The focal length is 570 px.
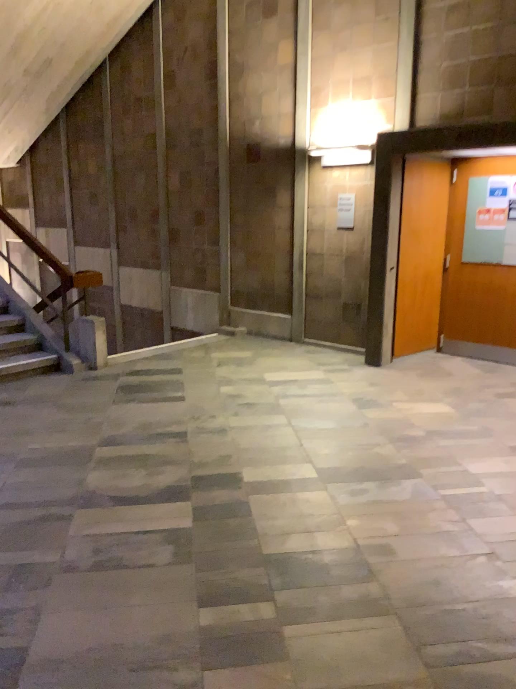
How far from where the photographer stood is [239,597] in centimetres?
230

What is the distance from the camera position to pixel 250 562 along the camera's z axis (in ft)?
8.29

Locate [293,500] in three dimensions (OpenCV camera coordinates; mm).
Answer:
(194, 881, 3078)

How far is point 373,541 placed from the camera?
2688 millimetres

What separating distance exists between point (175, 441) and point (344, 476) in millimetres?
1201

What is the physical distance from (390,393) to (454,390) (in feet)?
1.94

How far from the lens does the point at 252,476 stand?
3375 millimetres

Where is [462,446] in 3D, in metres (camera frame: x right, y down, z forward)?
(1.36, 0.73, 3.79)

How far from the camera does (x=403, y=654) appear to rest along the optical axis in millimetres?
2004

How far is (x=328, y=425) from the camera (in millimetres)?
4156

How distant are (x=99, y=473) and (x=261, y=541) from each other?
1.19m

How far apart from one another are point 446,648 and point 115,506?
5.72 ft

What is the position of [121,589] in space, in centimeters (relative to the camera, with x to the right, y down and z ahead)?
(-56, 103, 234)

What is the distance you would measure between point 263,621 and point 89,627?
652 millimetres

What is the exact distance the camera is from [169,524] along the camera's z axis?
9.31 ft

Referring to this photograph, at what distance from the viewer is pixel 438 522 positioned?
9.36 ft

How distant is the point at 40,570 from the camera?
8.08 feet
